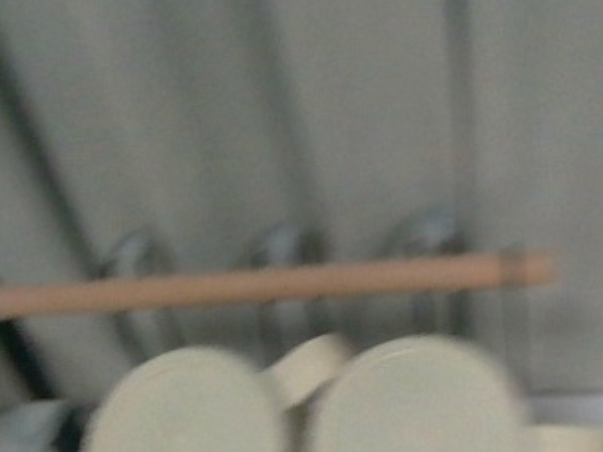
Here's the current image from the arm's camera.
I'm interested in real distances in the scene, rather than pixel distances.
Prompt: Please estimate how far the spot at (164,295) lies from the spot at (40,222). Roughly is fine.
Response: approx. 12 cm

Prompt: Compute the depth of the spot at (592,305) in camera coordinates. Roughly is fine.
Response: approx. 40 cm

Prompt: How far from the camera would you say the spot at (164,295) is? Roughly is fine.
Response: approx. 30 cm

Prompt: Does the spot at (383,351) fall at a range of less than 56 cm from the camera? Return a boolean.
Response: true

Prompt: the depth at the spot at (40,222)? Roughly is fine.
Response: approx. 39 cm

